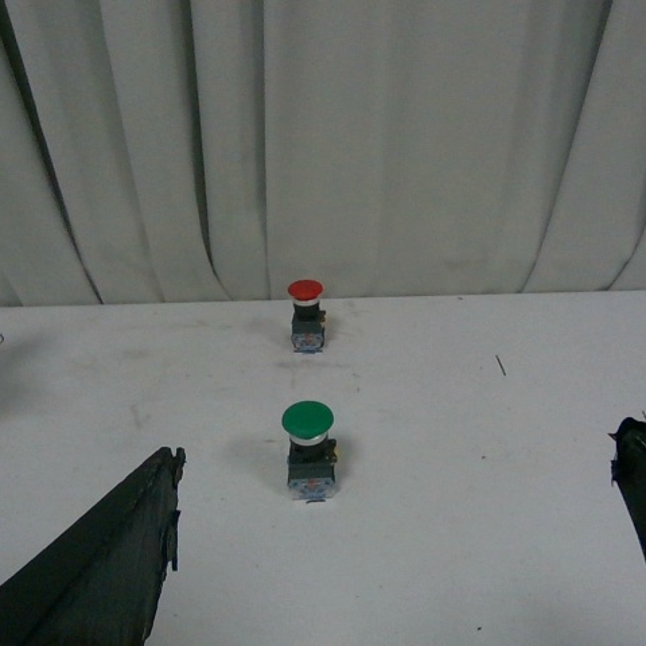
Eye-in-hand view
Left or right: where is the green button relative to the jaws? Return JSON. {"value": "left"}
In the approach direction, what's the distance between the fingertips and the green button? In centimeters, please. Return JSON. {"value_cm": 22.9}
